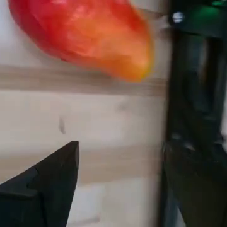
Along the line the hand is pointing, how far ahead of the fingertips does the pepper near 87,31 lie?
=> 61 millimeters.
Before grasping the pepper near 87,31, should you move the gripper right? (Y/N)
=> N.
